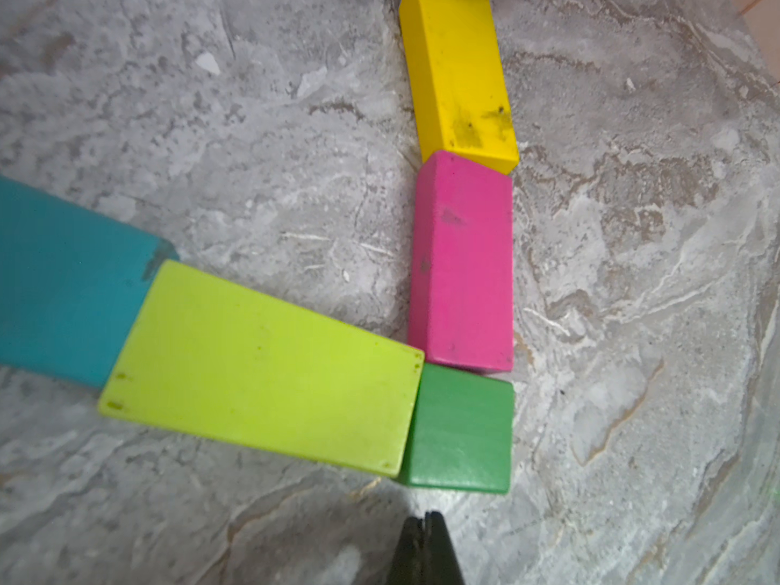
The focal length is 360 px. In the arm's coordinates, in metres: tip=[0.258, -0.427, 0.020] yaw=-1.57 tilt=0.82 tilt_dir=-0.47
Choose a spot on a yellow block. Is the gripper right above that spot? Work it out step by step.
Yellow block: pixel (456, 72)
Going straight down, the gripper lands at: (417, 524)
Offset right in the image ≈ 0.005 m
Offset up in the image ≈ 0.126 m
Image right, in the arm's axes = (cos(yaw), sin(yaw)) = (cos(-1.57), sin(-1.57)) = (0.001, -1.000)
Image up, in the arm's axes = (-sin(yaw), cos(yaw)) = (1.000, 0.001)
Move = offset right · image right + offset up · image up = 0.005 · (0.001, -1.000) + 0.126 · (1.000, 0.001) = (0.126, -0.005) m
Target = tip + move = (0.258, -0.427) + (0.126, -0.005) = (0.384, -0.432) m
Distance to move = √(0.126² + (-0.005)²) = 0.126 m
Lined up (within 0.02 m)? 0.126 ≥ 0.02, so no
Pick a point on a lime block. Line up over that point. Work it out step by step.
Lime block: pixel (263, 368)
Going straight down, the gripper lands at: (417, 524)
Offset right in the image ≈ -0.043 m
Offset up in the image ≈ 0.036 m
Image right, in the arm's axes = (cos(yaw), sin(yaw)) = (cos(-1.57), sin(-1.57)) = (0.001, -1.000)
Image up, in the arm's axes = (-sin(yaw), cos(yaw)) = (1.000, 0.001)
Move = offset right · image right + offset up · image up = -0.043 · (0.001, -1.000) + 0.036 · (1.000, 0.001) = (0.036, 0.043) m
Target = tip + move = (0.258, -0.427) + (0.036, 0.043) = (0.294, -0.384) m
Distance to move = √(0.036² + 0.043²) = 0.056 m
Lined up already (within 0.02 m)? 0.056 ≥ 0.02, so no
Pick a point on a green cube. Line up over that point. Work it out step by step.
Green cube: pixel (459, 430)
Going straight down, the gripper lands at: (417, 524)
Offset right in the image ≈ 0.005 m
Offset up in the image ≈ 0.024 m
Image right, in the arm's axes = (cos(yaw), sin(yaw)) = (cos(-1.57), sin(-1.57)) = (0.001, -1.000)
Image up, in the arm's axes = (-sin(yaw), cos(yaw)) = (1.000, 0.001)
Move = offset right · image right + offset up · image up = 0.005 · (0.001, -1.000) + 0.024 · (1.000, 0.001) = (0.024, -0.005) m
Target = tip + move = (0.258, -0.427) + (0.024, -0.005) = (0.282, -0.432) m
Distance to move = √(0.024² + (-0.005)²) = 0.025 m
Lined up already (within 0.02 m)? 0.025 ≥ 0.02, so no
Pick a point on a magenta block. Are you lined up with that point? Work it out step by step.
Magenta block: pixel (462, 262)
Going straight down, the gripper lands at: (417, 524)
Offset right in the image ≈ 0.006 m
Offset up in the image ≈ 0.067 m
Image right, in the arm's axes = (cos(yaw), sin(yaw)) = (cos(-1.57), sin(-1.57)) = (0.001, -1.000)
Image up, in the arm's axes = (-sin(yaw), cos(yaw)) = (1.000, 0.001)
Move = offset right · image right + offset up · image up = 0.006 · (0.001, -1.000) + 0.067 · (1.000, 0.001) = (0.067, -0.006) m
Target = tip + move = (0.258, -0.427) + (0.067, -0.006) = (0.325, -0.433) m
Distance to move = √(0.067² + (-0.006)²) = 0.067 m
Lined up (within 0.02 m)? 0.067 ≥ 0.02, so no
